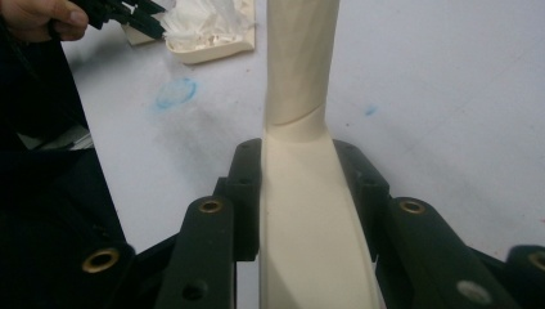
the surface at 345,159 distance from lens: 9.3 cm.
depth of the surface at 34,213: 31.3 cm.
the surface at 181,134 depth value: 27.9 cm.
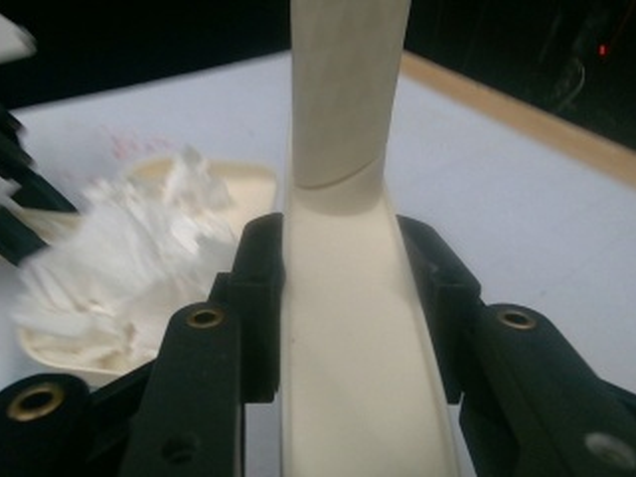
the surface at 142,122 distance from lens: 37.7 cm.
depth of the surface at 394,436: 6.8 cm.
the surface at 595,34 depth value: 158.5 cm.
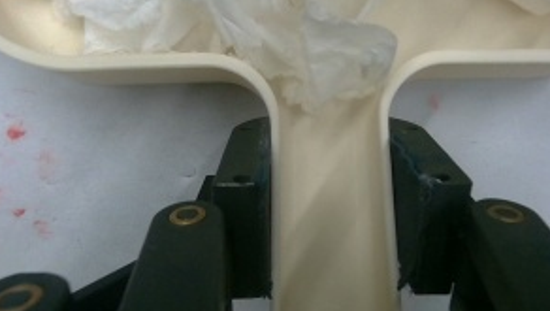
the surface at 517,232 distance from lens: 6.3 cm.
depth of the surface at 349,100: 9.9 cm.
the surface at 245,142 depth value: 8.7 cm.
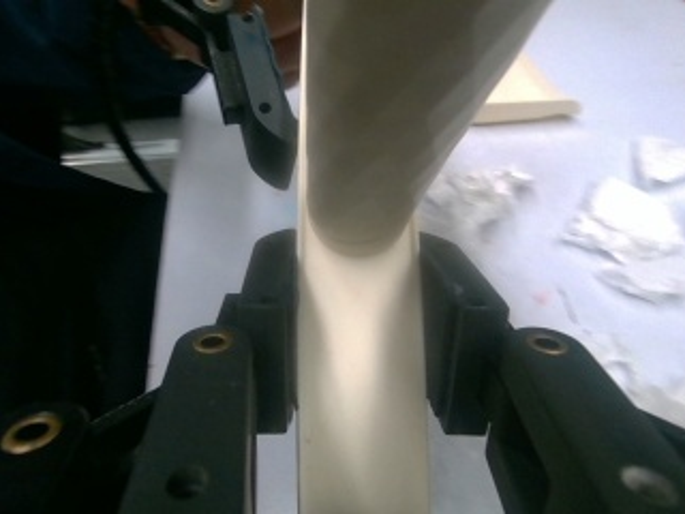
the surface at 52,431 distance from lens: 5.6 cm.
depth of the surface at 442,185: 29.8 cm.
the surface at 270,210 depth value: 28.0 cm.
